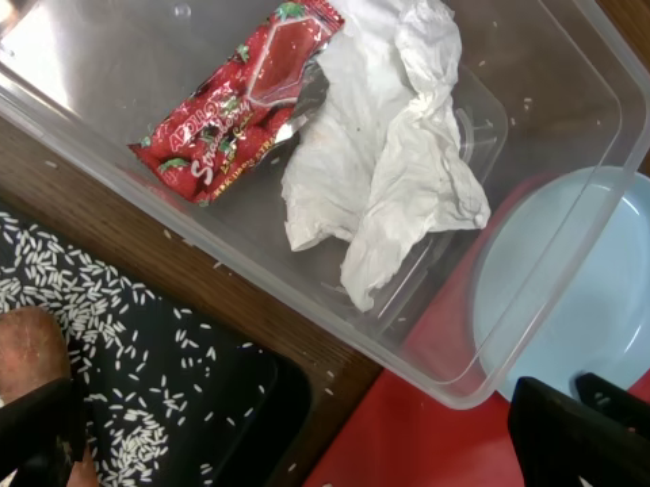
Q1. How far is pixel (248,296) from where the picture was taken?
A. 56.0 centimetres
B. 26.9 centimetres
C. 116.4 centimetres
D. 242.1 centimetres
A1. B

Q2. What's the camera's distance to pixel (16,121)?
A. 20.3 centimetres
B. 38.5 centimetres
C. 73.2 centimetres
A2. A

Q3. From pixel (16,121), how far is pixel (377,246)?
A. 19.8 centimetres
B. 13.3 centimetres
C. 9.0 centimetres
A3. A

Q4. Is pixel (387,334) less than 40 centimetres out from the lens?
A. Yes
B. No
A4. A

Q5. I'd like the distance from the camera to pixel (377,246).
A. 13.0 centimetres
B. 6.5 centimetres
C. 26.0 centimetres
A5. C

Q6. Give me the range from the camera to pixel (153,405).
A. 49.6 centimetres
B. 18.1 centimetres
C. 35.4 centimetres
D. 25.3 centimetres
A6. D

